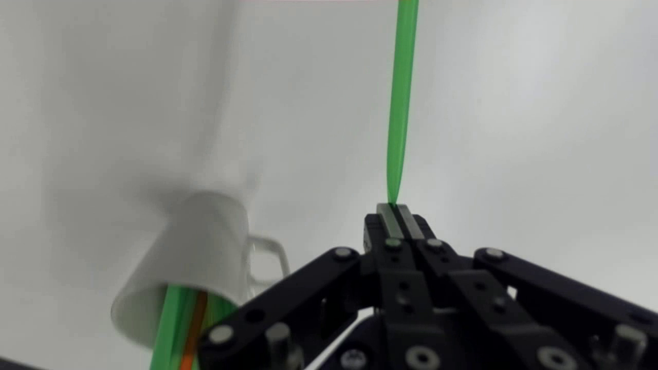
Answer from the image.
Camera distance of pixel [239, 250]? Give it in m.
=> 0.263 meters
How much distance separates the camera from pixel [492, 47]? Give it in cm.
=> 24.2 centimeters
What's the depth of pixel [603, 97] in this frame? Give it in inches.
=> 10.6 inches
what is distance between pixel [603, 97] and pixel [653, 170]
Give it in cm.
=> 10.8 centimeters
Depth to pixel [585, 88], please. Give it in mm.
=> 265 millimeters
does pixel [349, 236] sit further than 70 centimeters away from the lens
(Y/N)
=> N
